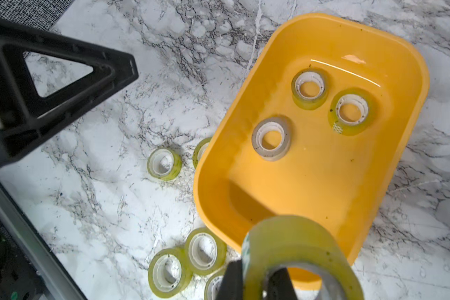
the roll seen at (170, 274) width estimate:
4.9 centimetres
